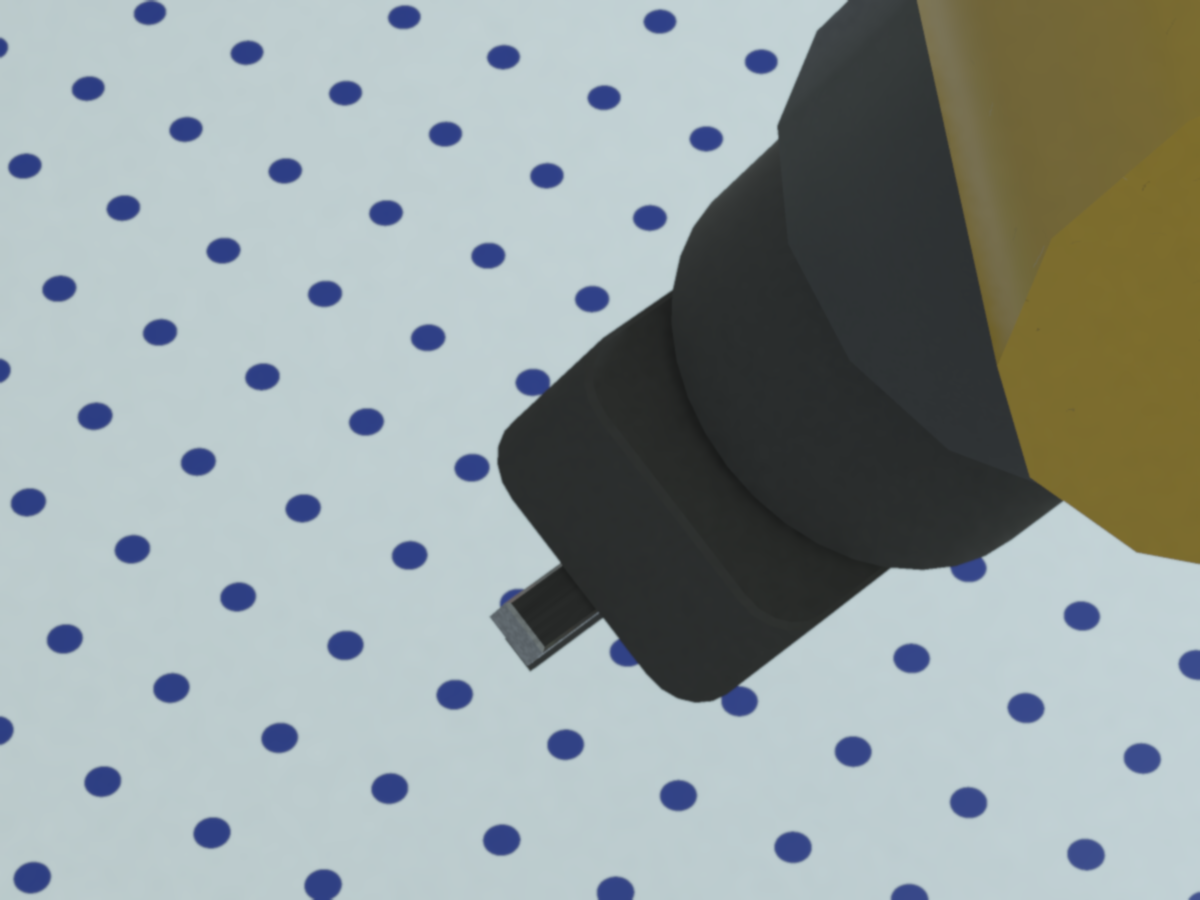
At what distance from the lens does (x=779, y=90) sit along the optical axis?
2411 mm

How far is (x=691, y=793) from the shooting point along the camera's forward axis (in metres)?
2.162

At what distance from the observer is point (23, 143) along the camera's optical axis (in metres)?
2.403

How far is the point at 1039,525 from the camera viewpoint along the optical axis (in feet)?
7.371

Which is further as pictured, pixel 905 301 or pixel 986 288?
pixel 905 301

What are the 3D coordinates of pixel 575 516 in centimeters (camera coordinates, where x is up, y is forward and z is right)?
(-0.9, 67.6, -0.3)

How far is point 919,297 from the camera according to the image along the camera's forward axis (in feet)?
2.004

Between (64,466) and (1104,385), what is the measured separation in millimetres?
1747

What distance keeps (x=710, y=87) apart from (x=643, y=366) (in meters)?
1.754

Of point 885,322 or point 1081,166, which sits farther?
point 885,322

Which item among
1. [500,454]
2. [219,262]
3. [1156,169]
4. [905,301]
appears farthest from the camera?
[219,262]

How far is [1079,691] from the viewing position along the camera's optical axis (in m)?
2.190

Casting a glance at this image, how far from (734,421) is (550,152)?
173.8cm

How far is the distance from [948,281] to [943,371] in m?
0.016

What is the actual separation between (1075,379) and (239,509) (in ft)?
5.637

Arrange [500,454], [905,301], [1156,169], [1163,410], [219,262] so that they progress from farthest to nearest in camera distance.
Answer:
1. [219,262]
2. [500,454]
3. [905,301]
4. [1163,410]
5. [1156,169]

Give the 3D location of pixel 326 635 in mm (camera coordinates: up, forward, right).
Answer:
(-84, 2219, -124)

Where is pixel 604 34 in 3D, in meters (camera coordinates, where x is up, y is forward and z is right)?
(0.206, 2.437, 0.002)

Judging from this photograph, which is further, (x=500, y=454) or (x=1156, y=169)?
(x=500, y=454)

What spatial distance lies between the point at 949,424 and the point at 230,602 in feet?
5.327

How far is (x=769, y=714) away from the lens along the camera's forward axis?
2187 millimetres

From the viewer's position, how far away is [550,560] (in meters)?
2.241

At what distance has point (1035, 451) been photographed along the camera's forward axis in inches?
22.44
